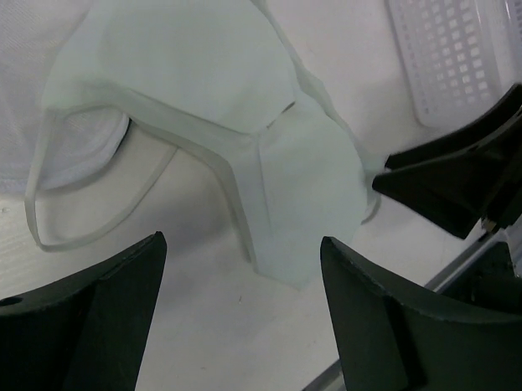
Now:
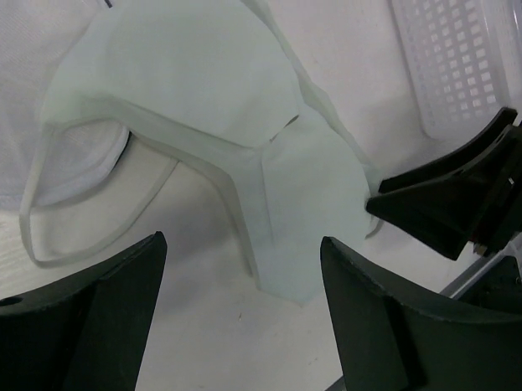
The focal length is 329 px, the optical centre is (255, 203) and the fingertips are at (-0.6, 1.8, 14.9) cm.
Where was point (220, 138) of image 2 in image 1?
[218, 124]
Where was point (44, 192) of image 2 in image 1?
[48, 177]
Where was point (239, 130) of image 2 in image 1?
[236, 116]
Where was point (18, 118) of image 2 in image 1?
[19, 104]
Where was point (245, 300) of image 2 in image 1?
[244, 285]
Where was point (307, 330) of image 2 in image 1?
[305, 313]
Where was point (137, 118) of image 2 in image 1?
[137, 104]
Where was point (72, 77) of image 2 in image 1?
[72, 64]
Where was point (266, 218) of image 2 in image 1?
[263, 202]
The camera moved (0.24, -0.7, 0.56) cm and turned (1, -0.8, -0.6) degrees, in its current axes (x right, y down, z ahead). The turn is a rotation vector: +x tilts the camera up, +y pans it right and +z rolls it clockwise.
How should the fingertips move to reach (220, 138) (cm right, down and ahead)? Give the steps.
Same point in image 1: (218, 124)
Lens distortion: small
Corrected for the turn = (218, 124) rotated by (-1, 0.8, 0.6) degrees = (224, 130)
Disparity in y = 130 − 138 = -8 px, too small to triangulate
Depth by eye ≈ 23.3 cm
Right of the camera = (x − centre x) × depth ÷ focal length = (220 − 255) × 23.3 ÷ 329 = -2.5 cm
Down from the camera = (y − centre y) × depth ÷ focal length = (138 − 203) × 23.3 ÷ 329 = -4.6 cm
Offset = (right, down, depth) − fingertips = (-2.5, -4.6, 23.3) − (-0.6, 1.8, 14.9) = (-1.9, -6.4, 8.4) cm
Between the fingers? no
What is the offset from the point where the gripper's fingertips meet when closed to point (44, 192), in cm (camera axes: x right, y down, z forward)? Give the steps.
Same point in image 1: (48, 177)
Lens distortion: small
Corrected for the turn = (48, 177) rotated by (-1, 0.8, 0.6) degrees = (55, 181)
Disparity in x = 55 − 44 = 11 px
Pixels from centre = 55 − 255 = -200 px
Depth = (focal length × move right − pixels from centre × move ahead) ÷ disparity = (329 × 0.24 − (-200) × 0.56) ÷ 11 = (78.96 − (-112)) ÷ 11 = 190.96 ÷ 11 = 17.4 cm
Right of the camera ≈ -11.3 cm
Down from the camera ≈ -0.5 cm
Offset = (right, down, depth) − fingertips = (-11.3, -0.5, 17.4) − (-0.6, 1.8, 14.9) = (-10.7, -2.3, 2.5) cm
Between the fingers? no
